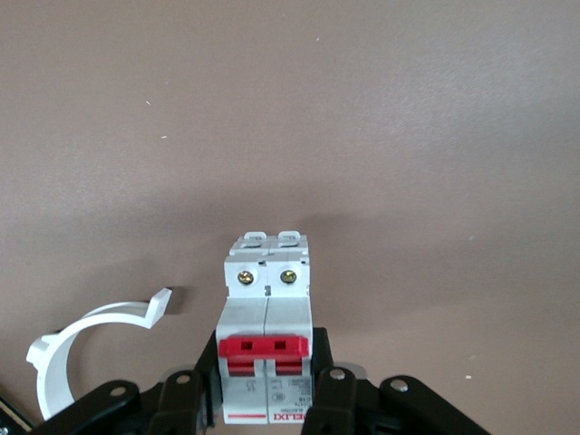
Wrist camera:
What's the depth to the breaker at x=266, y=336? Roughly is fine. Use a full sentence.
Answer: The distance between the lens and the breaker at x=266, y=336 is 13 cm.
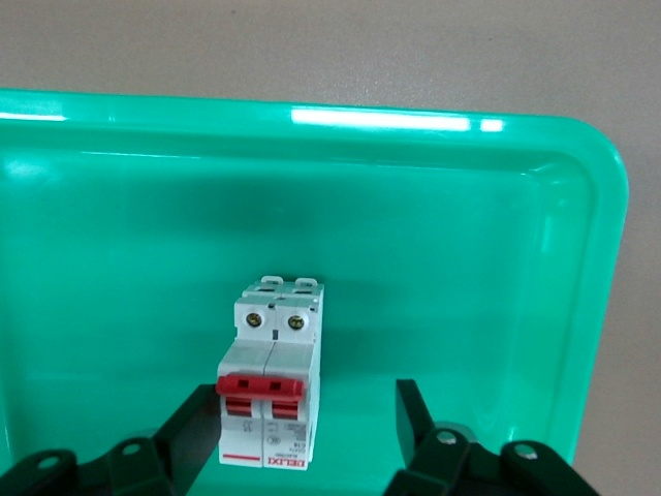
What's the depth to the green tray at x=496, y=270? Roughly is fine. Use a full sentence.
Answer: The distance between the lens and the green tray at x=496, y=270 is 21 cm.
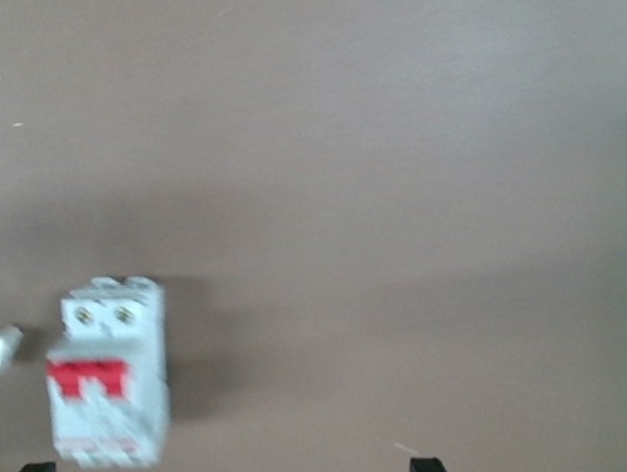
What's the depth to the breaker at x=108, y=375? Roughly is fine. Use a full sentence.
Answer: The distance between the lens and the breaker at x=108, y=375 is 24 cm.
